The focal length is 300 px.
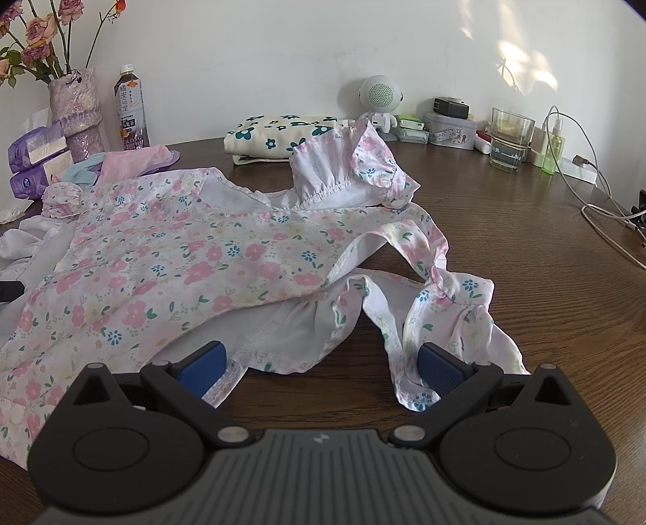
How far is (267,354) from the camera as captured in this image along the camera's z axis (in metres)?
0.154

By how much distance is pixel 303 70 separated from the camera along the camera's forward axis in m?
0.522

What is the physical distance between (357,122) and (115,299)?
0.266 metres

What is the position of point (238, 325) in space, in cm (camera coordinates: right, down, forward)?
(-5.0, 3.1, 17.1)

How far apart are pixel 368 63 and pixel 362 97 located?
0.306ft

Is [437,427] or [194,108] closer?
[437,427]

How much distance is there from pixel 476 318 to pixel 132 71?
73.9 cm

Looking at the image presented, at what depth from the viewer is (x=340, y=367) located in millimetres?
154

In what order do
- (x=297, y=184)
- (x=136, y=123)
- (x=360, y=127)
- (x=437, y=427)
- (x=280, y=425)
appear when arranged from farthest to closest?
(x=136, y=123), (x=297, y=184), (x=360, y=127), (x=280, y=425), (x=437, y=427)

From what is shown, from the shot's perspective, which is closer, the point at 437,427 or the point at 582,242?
the point at 437,427

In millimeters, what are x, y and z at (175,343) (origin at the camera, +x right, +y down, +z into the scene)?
(-87, 41, 158)

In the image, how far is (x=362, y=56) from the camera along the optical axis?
1.656 ft

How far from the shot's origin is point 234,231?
0.252 metres

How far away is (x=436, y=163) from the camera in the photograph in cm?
44.6

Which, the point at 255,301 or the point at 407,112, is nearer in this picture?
the point at 255,301

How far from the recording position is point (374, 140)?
0.271 metres

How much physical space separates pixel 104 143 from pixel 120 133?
0.089 metres

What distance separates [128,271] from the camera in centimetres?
19.7

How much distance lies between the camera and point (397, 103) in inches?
20.10

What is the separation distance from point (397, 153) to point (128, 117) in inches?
22.01

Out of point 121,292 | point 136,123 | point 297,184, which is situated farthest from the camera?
point 136,123

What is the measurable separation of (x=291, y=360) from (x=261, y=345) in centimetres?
2.1

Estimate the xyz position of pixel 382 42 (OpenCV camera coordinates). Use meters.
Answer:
(0.120, -0.477, 0.483)
